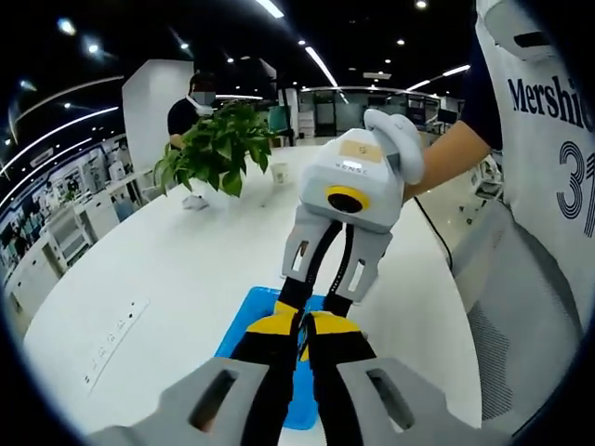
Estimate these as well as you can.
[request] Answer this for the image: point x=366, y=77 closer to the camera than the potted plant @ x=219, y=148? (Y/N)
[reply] N
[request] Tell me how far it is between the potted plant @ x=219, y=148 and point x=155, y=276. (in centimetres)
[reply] Approximately 34.6 centimetres
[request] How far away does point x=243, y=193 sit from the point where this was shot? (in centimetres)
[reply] Approximately 72.8 centimetres
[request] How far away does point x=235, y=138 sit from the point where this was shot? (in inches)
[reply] Approximately 18.2 inches
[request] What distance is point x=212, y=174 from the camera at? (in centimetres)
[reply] Approximately 47.3 centimetres
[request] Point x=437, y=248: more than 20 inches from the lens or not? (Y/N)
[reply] N
